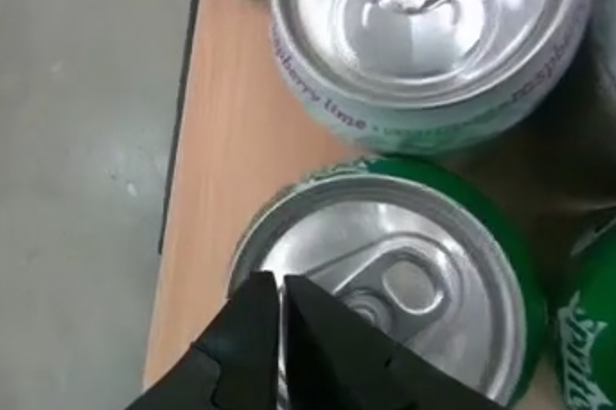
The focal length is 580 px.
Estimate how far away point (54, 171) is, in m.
1.423
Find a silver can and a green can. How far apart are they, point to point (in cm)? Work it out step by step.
Silver can: at (430, 4), depth: about 10.5 cm
Green can: at (383, 227), depth: about 10.6 cm
Gap across the image: about 4.1 cm
Depth gap = 10.6 - 10.5 = 0.1 cm
Distance = sqrt(gap across the image^2 + depth gap^2) = sqrt(4.1^2 + 0.1^2) = 4.1 cm
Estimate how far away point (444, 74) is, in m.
0.103
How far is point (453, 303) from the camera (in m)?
0.100
